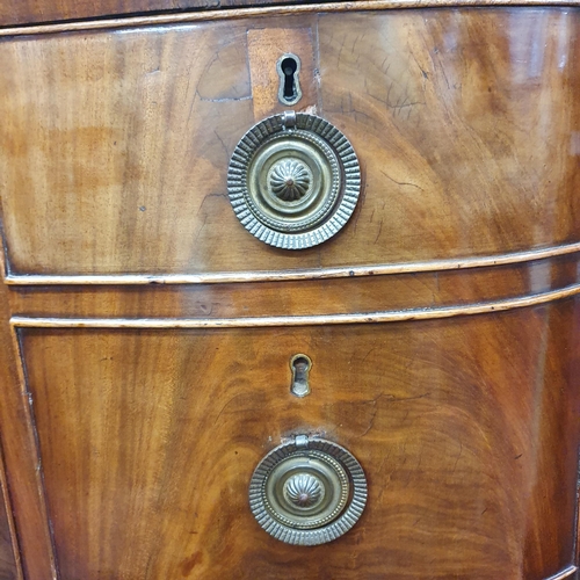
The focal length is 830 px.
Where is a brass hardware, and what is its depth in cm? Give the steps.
Position in the image: (294, 180)
Opposite edges: (288, 248), (299, 113)
Apparent size = √((299 − 288)² + (248 − 113)²) = 135 px
Physical size ≈ 5.9 cm
Distance = focal length × physical size / apparent size = 830 × 5.9 / 135 = 36.3 cm
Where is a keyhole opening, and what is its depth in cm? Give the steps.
Position in the image: (289, 79)
Opposite edges: (289, 55), (289, 103)
Apparent size = 103 − 55 = 48 px
Physical size ≈ 2.1 cm
Distance = focal length × physical size / apparent size = 830 × 2.1 / 48 = 36.3 cm
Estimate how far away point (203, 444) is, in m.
0.385
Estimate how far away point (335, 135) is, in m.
0.353
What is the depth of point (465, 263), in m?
0.366
